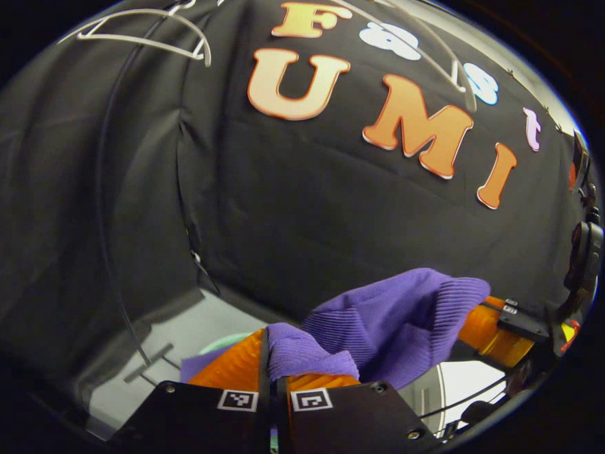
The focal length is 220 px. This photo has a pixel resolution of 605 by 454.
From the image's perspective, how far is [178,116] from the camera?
67.2 cm

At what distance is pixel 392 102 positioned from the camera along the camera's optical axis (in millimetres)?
559

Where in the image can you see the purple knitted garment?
(400,317)

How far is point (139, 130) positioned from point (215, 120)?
1.010 feet

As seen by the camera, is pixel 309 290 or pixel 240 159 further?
pixel 309 290

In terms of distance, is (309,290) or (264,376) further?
(309,290)

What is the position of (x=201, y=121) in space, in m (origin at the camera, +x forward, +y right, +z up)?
(0.709, -0.382, 0.485)

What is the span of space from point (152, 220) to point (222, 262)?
404 mm

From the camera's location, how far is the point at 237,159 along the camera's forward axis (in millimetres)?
755

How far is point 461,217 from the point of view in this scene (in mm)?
696

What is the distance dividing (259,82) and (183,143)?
419 mm

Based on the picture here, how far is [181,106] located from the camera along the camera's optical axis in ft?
2.136

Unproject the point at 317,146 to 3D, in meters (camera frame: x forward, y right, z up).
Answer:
(0.680, 0.056, 0.300)

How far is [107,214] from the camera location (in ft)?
1.616

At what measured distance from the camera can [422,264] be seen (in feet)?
2.668

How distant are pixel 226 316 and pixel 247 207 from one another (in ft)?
1.941

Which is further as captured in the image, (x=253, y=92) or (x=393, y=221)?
(x=393, y=221)

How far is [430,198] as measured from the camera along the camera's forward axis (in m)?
0.699
